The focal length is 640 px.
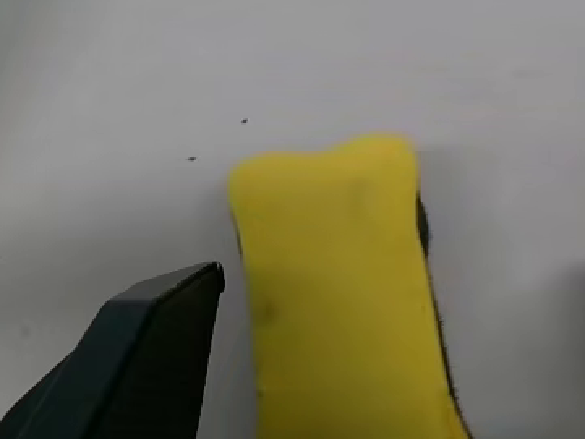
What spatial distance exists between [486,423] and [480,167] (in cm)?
4.9

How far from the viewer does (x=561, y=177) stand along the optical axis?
0.384 ft

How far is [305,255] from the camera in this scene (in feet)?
0.340

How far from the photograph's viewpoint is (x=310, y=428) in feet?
0.295

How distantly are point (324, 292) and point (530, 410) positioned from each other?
3.8 centimetres

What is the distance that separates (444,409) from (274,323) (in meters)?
0.029

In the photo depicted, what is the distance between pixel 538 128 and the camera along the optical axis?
0.124m

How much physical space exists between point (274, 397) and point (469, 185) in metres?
0.055

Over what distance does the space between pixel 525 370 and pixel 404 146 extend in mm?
44

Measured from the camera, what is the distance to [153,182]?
0.431ft

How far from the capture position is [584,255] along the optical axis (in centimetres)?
10.8

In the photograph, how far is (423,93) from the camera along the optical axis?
0.132m

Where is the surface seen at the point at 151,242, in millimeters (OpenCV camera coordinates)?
(-26, 4, 124)

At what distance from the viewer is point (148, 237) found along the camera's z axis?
12.5 centimetres

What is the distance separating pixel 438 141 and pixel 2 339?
0.089 meters

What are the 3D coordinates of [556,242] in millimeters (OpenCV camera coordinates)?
(48, 4, 111)

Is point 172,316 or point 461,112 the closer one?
point 172,316

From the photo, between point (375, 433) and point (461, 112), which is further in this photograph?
point (461, 112)

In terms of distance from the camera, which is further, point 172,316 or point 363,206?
point 363,206

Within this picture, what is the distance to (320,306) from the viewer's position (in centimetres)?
9.9

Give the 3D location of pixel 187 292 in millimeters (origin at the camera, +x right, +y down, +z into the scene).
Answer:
(-14, 10, 85)
